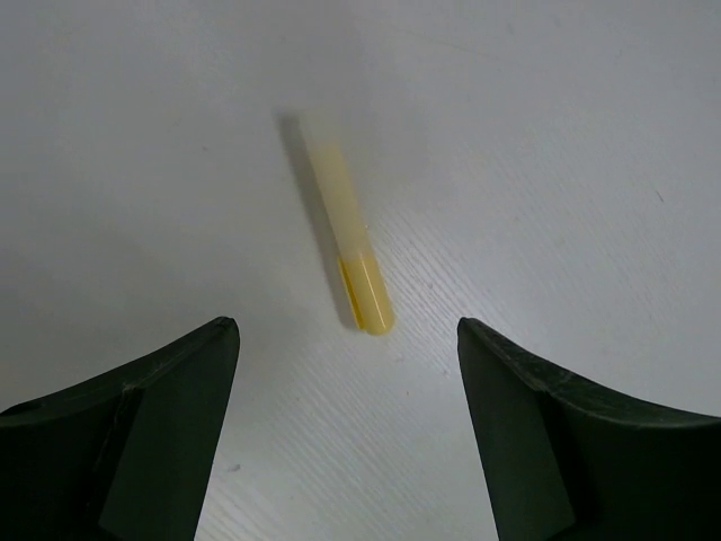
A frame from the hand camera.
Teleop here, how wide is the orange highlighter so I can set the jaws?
It measures about 0.017 m.

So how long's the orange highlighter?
0.121 m or so.

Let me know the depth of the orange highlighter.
The orange highlighter sits about 0.222 m away.

